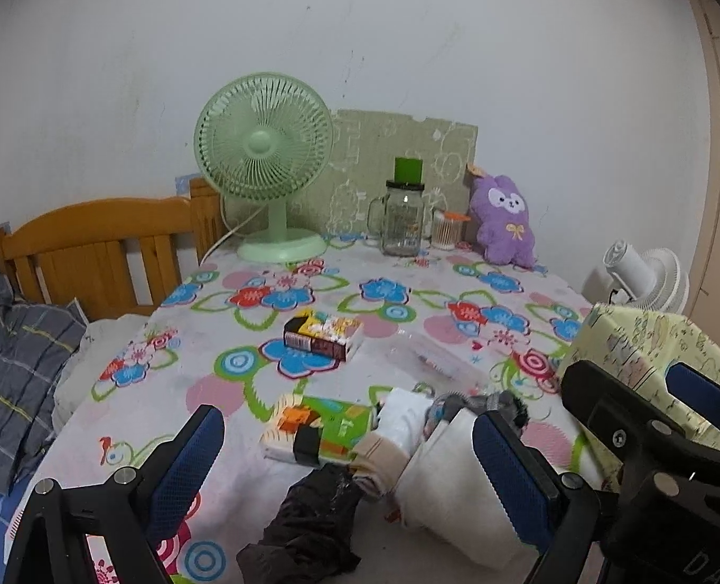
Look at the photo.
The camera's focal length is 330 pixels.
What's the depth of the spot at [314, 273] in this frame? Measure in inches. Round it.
roughly 20 inches
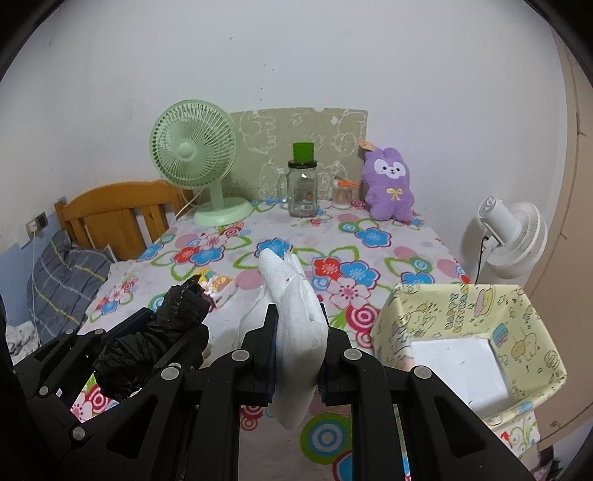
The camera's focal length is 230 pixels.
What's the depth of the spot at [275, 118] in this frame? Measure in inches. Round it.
roughly 22 inches
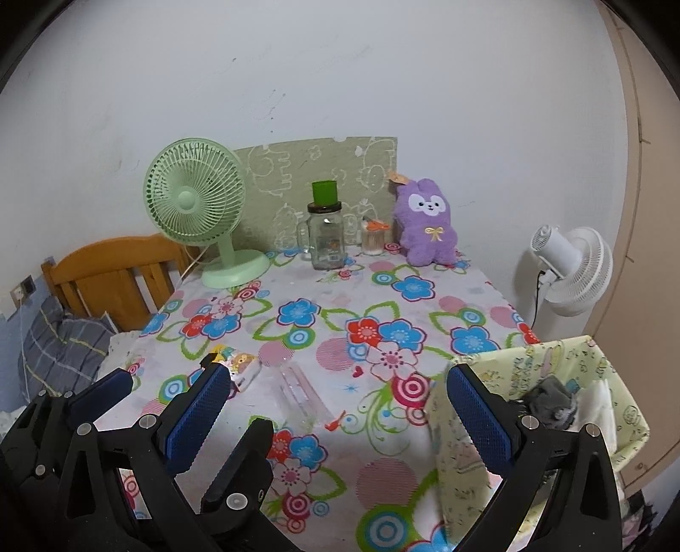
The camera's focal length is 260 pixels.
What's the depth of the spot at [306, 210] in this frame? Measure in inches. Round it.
roughly 25 inches
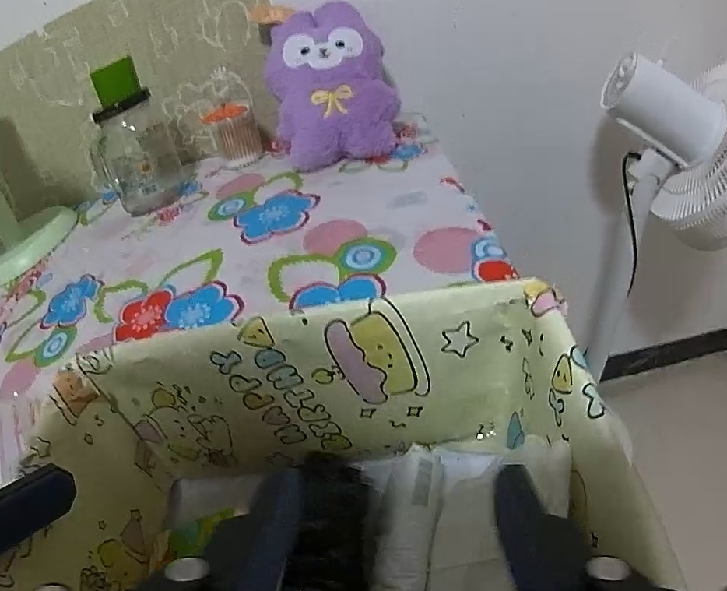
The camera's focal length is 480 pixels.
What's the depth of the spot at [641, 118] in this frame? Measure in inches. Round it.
roughly 19 inches
